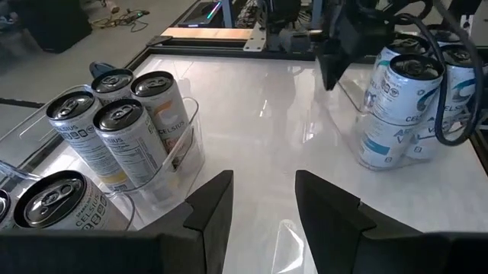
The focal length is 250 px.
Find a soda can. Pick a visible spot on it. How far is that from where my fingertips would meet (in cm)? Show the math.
Where the fingertips would meet: pixel (268, 182), depth ≈ 11.0 cm
Soda can: pixel (110, 84), depth ≈ 32.0 cm
Forward = object depth − fingertip depth = 32.0 − 11.0 = 21.0 cm
Right of the fingertips ≈ -18.6 cm
Down from the fingertips ≈ -9.0 cm
Total distance = √(forward² + right² + down²) = √(21.0² + (-18.6)² + (-9.0)²) = 29.5 cm
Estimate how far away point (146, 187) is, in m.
0.30
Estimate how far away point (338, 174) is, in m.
0.38
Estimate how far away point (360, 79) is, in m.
0.55
